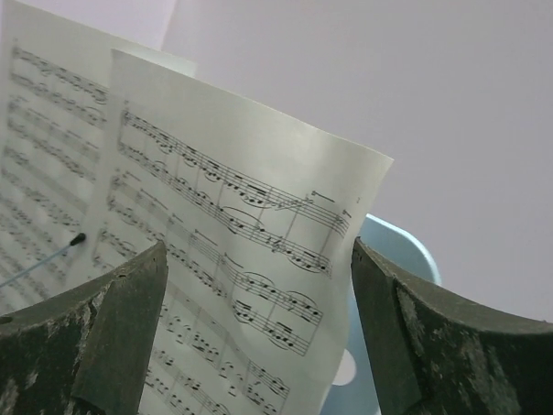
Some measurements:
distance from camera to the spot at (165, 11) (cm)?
85.6 cm

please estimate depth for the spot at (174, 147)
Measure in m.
0.211 m

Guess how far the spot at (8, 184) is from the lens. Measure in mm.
319 mm

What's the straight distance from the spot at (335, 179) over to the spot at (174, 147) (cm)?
10.2 cm

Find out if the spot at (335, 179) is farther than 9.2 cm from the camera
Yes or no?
Yes

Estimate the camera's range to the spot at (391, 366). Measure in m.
0.101 m

